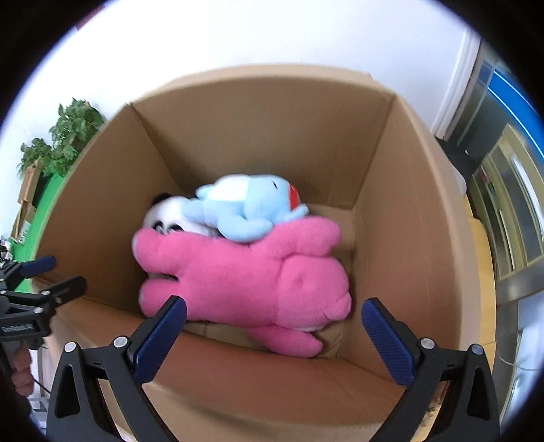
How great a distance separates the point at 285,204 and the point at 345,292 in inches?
6.89

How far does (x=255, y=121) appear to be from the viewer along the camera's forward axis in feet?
0.972

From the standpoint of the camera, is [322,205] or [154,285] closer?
[154,285]

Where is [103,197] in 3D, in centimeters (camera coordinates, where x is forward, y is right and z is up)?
(25.5, -27.3, 5.4)

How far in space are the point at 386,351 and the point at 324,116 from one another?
0.971 feet

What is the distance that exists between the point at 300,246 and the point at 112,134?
14.30 inches

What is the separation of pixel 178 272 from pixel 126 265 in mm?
123

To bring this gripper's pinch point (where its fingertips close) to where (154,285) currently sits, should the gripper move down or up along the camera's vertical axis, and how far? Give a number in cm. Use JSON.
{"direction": "down", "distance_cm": 5.6}

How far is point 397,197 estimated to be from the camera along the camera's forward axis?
0.217 meters

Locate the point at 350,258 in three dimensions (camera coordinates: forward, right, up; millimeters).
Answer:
(403, 158, -55)

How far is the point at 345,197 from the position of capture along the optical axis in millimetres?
423

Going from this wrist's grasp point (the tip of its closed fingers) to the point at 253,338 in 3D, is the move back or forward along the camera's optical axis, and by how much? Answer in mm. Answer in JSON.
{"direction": "forward", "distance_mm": 195}

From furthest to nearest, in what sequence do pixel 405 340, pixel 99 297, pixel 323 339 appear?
pixel 323 339
pixel 99 297
pixel 405 340

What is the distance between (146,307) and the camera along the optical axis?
301 mm

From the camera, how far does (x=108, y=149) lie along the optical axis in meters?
0.244

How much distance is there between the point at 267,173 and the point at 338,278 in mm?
235

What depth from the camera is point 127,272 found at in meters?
0.318

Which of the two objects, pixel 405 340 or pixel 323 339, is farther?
pixel 323 339

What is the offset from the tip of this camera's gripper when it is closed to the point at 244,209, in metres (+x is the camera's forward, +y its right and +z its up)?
(0.216, -0.047, 0.072)

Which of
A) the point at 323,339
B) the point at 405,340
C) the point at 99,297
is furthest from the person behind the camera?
the point at 323,339

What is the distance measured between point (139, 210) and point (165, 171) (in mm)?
114

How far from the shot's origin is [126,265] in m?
0.316

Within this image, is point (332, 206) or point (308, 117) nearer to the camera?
point (308, 117)

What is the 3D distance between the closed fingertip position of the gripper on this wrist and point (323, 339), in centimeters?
28.5

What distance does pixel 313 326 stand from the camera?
0.997 ft

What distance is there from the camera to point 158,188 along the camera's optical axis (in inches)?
15.59

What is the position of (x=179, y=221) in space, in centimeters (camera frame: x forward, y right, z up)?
(36.0, -17.0, 1.8)
